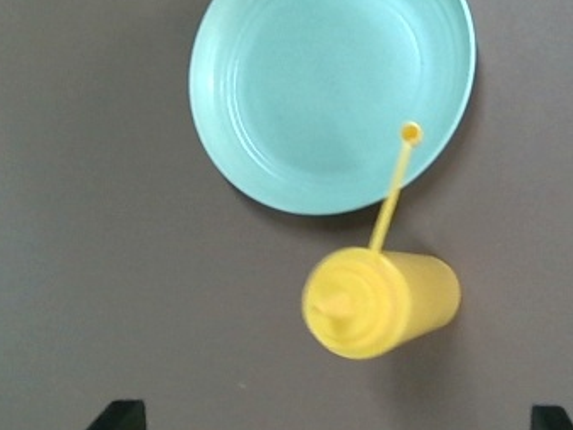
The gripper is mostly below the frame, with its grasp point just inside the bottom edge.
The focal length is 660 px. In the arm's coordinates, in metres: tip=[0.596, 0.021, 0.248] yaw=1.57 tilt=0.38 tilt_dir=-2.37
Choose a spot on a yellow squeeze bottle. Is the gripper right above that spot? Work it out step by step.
Yellow squeeze bottle: at (378, 303)
Where the gripper would land: (475, 336)
Error right in the picture ≈ -0.020 m
Error up in the picture ≈ 0.025 m
Picture right, in the arm's axes = (cos(yaw), sin(yaw)) = (cos(1.57), sin(1.57)) = (0.001, 1.000)
Picture up, in the arm's axes = (-sin(yaw), cos(yaw)) = (-1.000, 0.001)
Move = error right × picture right + error up × picture up = -0.020 × (0.001, 1.000) + 0.025 × (-1.000, 0.001) = (-0.025, -0.020) m
New position = tip + move = (0.596, 0.021) + (-0.025, -0.020) = (0.571, 0.001) m
Distance to move = √((-0.025)² + (-0.020)²) = 0.032 m
Lined up (within 0.02 m)? 0.032 ≥ 0.02, so no
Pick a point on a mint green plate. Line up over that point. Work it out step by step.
Mint green plate: at (331, 65)
Where the gripper would land: (475, 336)
Error right in the picture ≈ -0.092 m
Error up in the picture ≈ 0.181 m
Picture right, in the arm's axes = (cos(yaw), sin(yaw)) = (cos(1.57), sin(1.57)) = (0.001, 1.000)
Picture up, in the arm's axes = (-sin(yaw), cos(yaw)) = (-1.000, 0.001)
Move = error right × picture right + error up × picture up = -0.092 × (0.001, 1.000) + 0.181 × (-1.000, 0.001) = (-0.181, -0.092) m
New position = tip + move = (0.596, 0.021) + (-0.181, -0.092) = (0.415, -0.071) m
Distance to move = √((-0.181)² + (-0.092)²) = 0.203 m
Lined up before moving (within 0.02 m)? 0.203 ≥ 0.02, so no
